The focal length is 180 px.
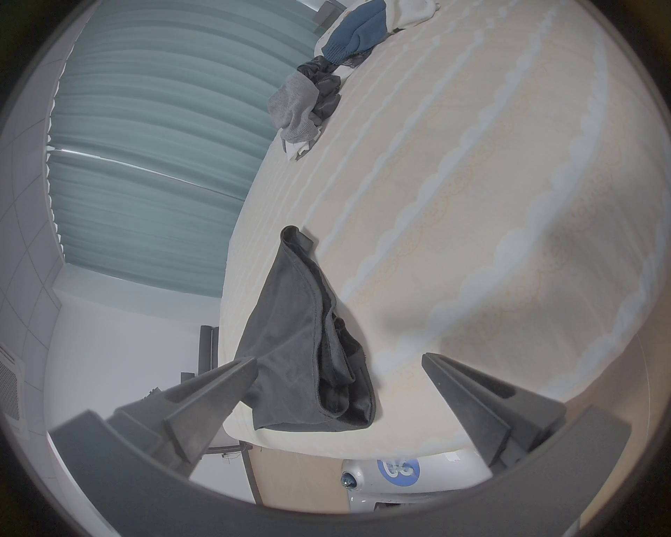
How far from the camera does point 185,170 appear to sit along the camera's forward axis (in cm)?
113.7

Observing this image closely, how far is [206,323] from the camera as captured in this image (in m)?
2.109

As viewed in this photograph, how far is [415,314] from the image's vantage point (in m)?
0.116

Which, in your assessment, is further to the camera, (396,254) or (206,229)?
(206,229)

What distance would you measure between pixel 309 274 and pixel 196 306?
2.784m

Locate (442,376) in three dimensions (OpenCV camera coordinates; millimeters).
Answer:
(48, 48, 67)

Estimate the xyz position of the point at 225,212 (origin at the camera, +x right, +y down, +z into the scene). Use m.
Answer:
(-1.073, -0.560, 1.573)

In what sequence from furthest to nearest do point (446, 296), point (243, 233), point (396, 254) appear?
point (243, 233) → point (396, 254) → point (446, 296)

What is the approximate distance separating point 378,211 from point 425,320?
0.105 metres

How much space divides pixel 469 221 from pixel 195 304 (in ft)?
9.703

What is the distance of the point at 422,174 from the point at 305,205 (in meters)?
0.207

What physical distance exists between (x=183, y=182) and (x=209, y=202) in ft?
1.020

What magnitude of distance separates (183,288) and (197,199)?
1.448m

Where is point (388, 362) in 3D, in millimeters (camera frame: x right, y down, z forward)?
(40, 70, 124)

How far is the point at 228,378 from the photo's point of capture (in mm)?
64

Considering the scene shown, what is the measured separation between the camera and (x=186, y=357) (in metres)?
1.843

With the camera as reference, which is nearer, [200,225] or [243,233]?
[243,233]

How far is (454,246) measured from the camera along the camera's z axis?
103 mm

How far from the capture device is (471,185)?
0.098 metres

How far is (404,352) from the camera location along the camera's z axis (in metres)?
0.116

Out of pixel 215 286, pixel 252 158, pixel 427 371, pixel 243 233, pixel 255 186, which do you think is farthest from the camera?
pixel 215 286

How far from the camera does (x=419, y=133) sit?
0.138m
